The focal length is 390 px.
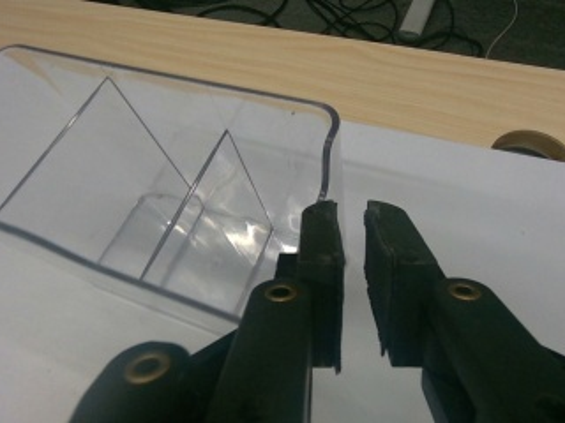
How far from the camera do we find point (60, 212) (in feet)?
0.77

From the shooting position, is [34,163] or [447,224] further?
[34,163]

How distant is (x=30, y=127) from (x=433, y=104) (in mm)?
275

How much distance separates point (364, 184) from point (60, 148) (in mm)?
197

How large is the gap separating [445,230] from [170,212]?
0.15 meters

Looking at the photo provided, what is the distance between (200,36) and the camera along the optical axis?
0.33 m

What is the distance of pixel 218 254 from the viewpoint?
205 mm

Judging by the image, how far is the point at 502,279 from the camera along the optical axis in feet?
0.56

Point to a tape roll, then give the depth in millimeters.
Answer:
[534, 147], 225 millimeters

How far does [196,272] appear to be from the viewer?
0.663 feet

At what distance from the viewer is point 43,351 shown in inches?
7.75

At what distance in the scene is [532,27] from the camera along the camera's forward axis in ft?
3.48

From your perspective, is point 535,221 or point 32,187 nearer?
point 535,221

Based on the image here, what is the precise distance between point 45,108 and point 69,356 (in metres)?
0.18

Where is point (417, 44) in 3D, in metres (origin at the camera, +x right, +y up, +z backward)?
(0.401, 0.495, -1.101)

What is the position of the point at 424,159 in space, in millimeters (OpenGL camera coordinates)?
(80, 29, -209)

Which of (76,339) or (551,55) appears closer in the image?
(76,339)

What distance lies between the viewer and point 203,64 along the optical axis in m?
0.31

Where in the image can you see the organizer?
(120, 166)
